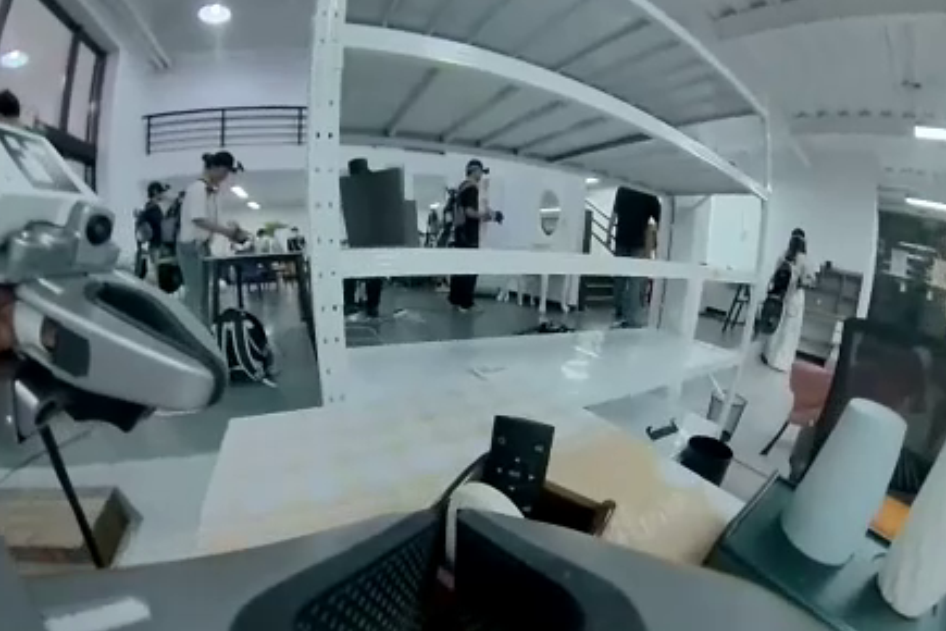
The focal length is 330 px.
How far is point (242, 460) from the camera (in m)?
0.40
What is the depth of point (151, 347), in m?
0.11
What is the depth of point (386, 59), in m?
0.54
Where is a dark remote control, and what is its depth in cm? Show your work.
Pixel: (523, 444)
Endpoints: (485, 458), (544, 472)
Size in the image = √((544 - 485)² + (472 - 458)²) = 61 px
Actual size ≈ 4.3 cm
Distance = focal length × actual size / size in the image = 330 × 4.3 / 61 = 23.3 cm
